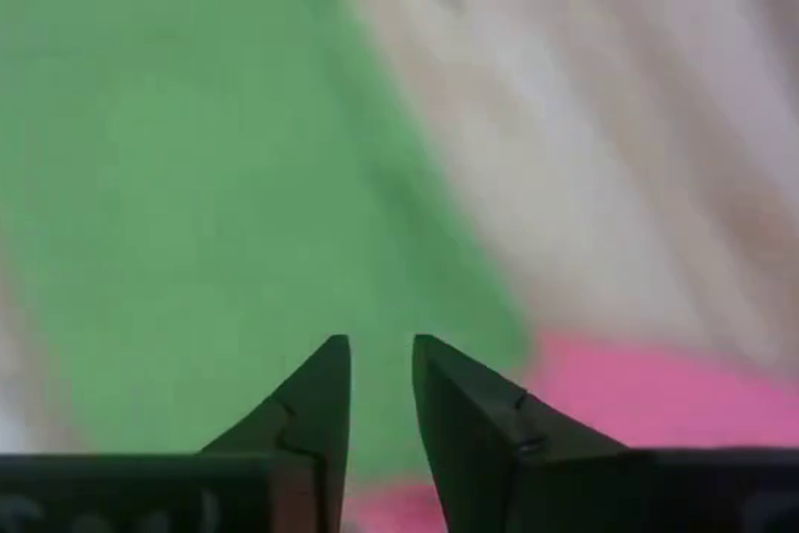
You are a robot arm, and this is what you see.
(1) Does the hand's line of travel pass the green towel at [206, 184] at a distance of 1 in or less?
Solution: nope
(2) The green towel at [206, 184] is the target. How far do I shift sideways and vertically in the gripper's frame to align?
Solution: You'd move 6.0 cm left and 2.2 cm up.
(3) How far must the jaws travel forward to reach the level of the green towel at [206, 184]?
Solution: Something like 8.6 cm.
